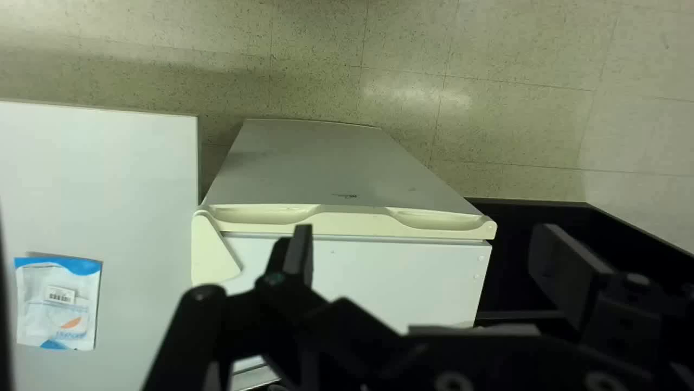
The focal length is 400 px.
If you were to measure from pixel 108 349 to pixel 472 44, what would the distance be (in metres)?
1.445

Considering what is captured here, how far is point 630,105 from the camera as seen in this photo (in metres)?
1.624

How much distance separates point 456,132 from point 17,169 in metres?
1.352

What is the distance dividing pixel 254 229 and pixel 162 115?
25.8 cm

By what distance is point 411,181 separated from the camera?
830 millimetres

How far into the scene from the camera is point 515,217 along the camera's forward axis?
1606mm

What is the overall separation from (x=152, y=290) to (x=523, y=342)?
81.9 cm

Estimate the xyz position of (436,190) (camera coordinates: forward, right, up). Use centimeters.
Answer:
(77.7, 17.1, 1.1)

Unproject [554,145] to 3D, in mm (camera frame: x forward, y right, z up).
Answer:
(1644, 853, 210)

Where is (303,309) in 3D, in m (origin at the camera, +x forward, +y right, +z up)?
(0.101, -0.011, -0.029)

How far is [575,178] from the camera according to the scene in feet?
5.600

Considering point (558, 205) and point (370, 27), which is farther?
point (558, 205)

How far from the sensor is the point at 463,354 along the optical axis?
0.291 ft

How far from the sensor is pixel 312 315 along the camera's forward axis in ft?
0.308

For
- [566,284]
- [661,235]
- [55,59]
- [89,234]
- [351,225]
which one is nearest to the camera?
[566,284]

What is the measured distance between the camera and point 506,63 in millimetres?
1507

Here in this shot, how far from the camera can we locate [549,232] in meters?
0.149

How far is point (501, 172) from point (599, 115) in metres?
0.450

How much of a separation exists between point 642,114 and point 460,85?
804mm

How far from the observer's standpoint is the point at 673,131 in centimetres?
169.0

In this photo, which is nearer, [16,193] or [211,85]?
[16,193]

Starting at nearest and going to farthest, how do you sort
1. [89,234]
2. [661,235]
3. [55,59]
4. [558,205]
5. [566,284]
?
[566,284]
[89,234]
[55,59]
[558,205]
[661,235]

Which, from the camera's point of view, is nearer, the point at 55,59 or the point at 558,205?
the point at 55,59
